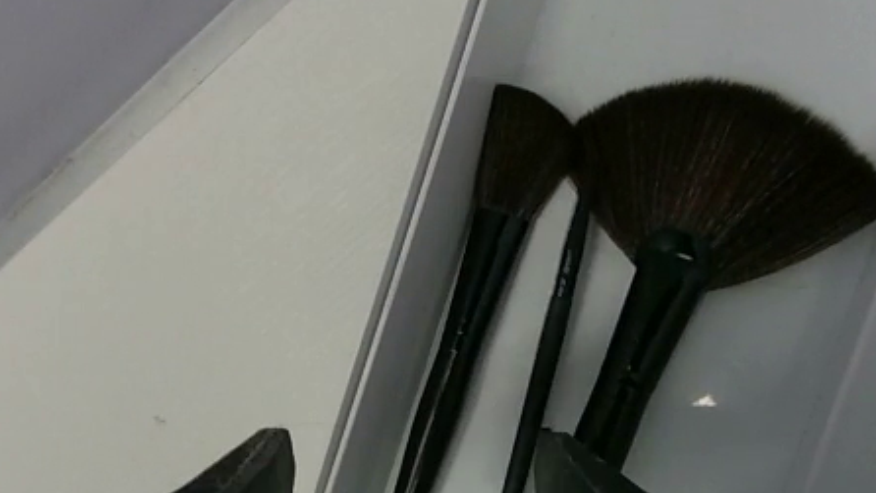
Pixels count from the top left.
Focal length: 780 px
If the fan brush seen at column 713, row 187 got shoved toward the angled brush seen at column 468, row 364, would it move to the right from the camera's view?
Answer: No
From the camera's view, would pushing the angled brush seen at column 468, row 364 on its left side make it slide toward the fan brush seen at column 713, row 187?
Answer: Yes
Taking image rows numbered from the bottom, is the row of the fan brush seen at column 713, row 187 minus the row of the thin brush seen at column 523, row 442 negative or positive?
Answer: Positive
